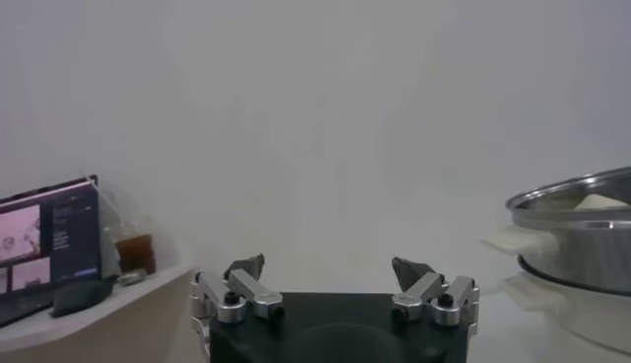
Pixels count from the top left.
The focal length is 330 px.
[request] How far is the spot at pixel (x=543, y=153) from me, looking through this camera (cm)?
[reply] ~66.0 cm
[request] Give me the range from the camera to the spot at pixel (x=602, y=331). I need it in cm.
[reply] ~29.1 cm
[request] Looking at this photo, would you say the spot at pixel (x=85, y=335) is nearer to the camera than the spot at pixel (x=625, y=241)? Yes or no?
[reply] no
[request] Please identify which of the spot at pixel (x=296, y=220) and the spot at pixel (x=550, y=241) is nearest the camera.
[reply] the spot at pixel (x=550, y=241)
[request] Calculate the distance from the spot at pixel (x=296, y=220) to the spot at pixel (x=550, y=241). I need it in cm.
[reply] ~50.3 cm
